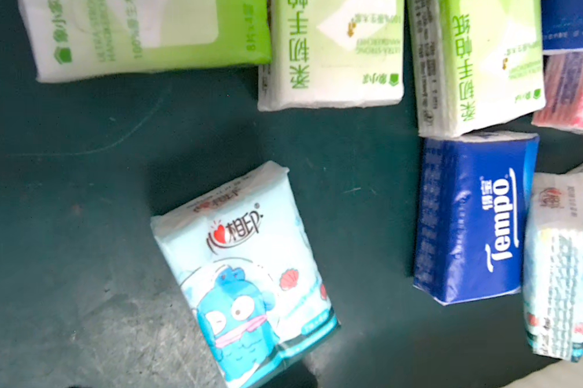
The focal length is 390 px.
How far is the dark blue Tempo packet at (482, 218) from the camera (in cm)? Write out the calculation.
True size ≈ 4.8 cm
Endpoints: (419, 213), (525, 222)
Apparent size = √((525 - 419)² + (222 - 213)²) = 106 px
Depth = focal length · true size / apparent size = 390 · 4.8 / 106 = 17.7 cm
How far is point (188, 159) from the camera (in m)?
0.15
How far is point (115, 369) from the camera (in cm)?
16.0
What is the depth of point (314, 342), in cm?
16.0
